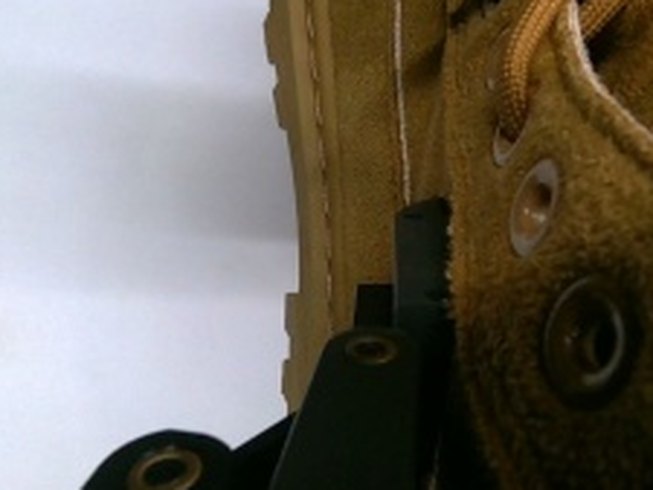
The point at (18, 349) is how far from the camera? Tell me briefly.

Somewhere near 348 millimetres.

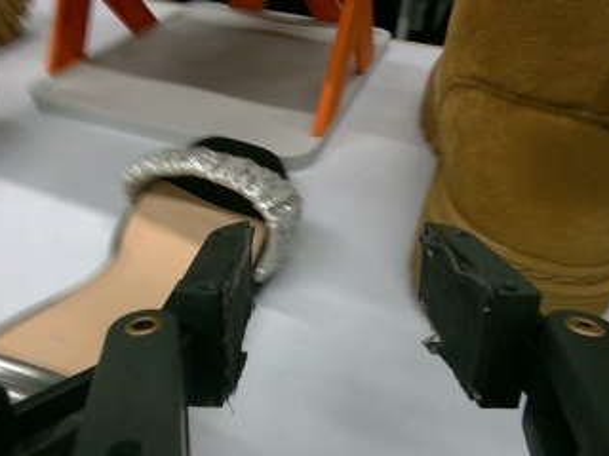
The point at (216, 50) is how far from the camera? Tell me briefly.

Somewhere near 388 millimetres.

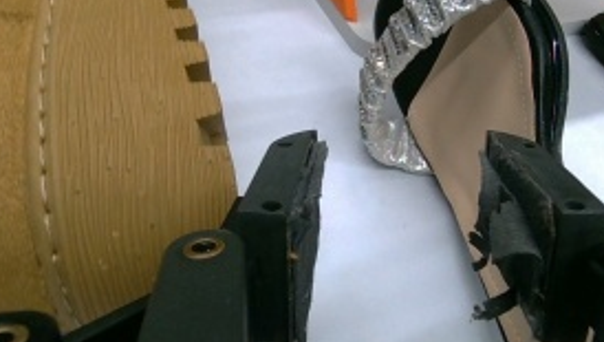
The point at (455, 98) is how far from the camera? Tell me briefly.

Somewhere near 202 millimetres.

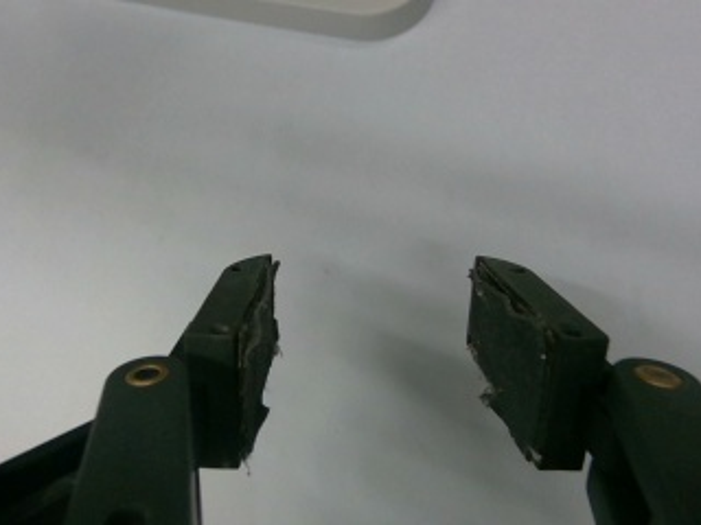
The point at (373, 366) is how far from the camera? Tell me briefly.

Somewhere near 139 millimetres.

